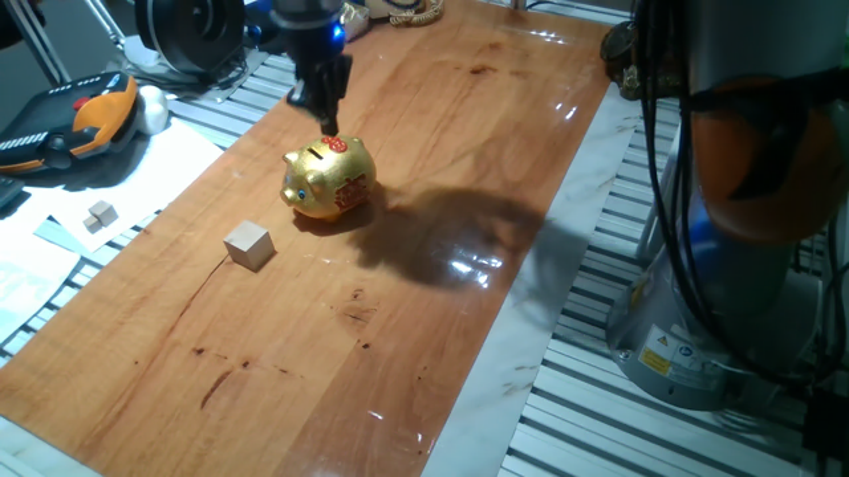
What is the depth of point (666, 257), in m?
0.696
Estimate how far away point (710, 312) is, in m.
0.662
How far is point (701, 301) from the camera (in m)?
0.663
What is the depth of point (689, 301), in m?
0.673
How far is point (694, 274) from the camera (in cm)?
66.7
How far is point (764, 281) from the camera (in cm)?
64.5
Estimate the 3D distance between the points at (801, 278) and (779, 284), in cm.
3.1
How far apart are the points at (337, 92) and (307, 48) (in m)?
0.100
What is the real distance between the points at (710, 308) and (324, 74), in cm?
52.7
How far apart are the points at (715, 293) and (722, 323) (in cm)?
3.7
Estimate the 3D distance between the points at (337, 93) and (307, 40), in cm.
11.0
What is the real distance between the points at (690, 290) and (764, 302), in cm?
7.3
